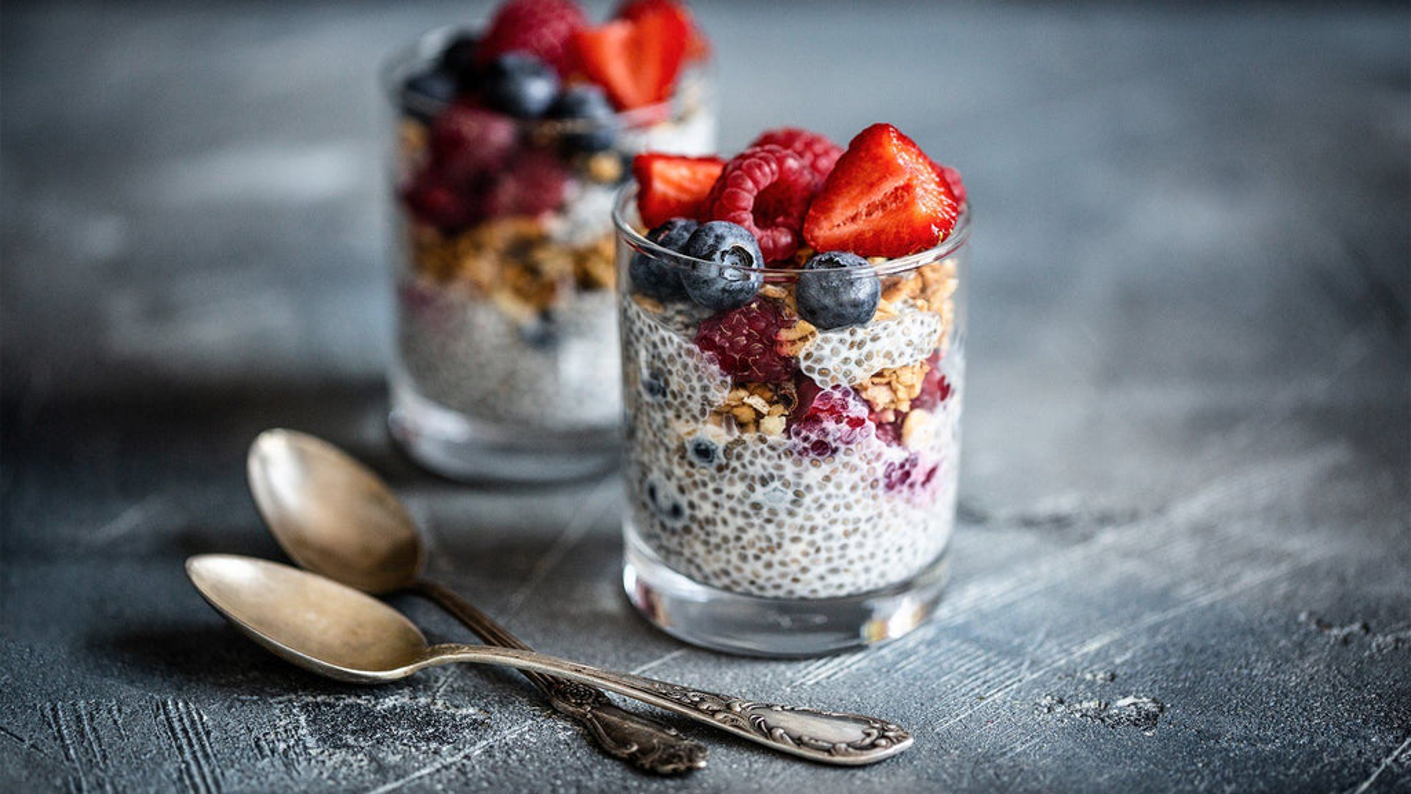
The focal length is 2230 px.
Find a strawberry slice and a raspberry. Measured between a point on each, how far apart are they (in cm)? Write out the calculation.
Strawberry slice: pixel (881, 200), depth: about 40.0 cm
Raspberry: pixel (764, 199), depth: about 41.3 cm
Offset across the image: about 2.1 cm
Depth offset = 41.3 - 40.0 = 1.3 cm
Total distance = sqrt(offset across the image^2 + depth offset^2) = sqrt(2.1^2 + 1.3^2) = 2.5 cm
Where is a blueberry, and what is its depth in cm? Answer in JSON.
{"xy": [722, 266], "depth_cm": 39.5}
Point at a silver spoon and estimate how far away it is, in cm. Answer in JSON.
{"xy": [401, 649], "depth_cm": 41.5}
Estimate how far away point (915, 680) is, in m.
0.42
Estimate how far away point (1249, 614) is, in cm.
43.8
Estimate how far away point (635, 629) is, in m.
0.44
